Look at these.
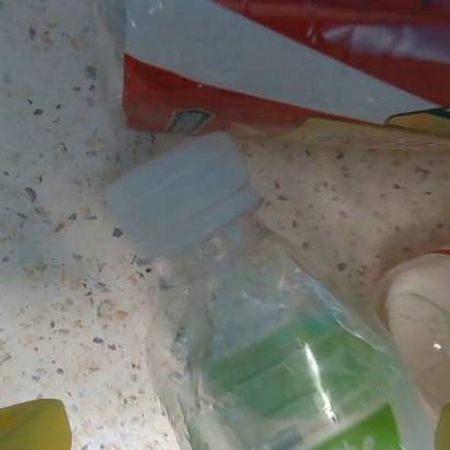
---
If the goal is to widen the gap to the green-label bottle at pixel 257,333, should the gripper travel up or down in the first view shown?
Down
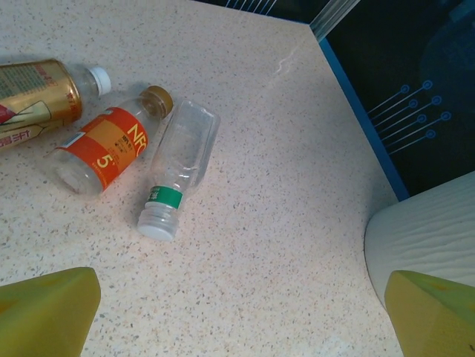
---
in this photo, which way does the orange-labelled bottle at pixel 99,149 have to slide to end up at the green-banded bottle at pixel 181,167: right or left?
Right
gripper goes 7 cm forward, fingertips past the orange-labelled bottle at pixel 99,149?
Nope
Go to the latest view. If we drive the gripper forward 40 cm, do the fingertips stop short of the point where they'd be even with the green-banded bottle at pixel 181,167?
Nope
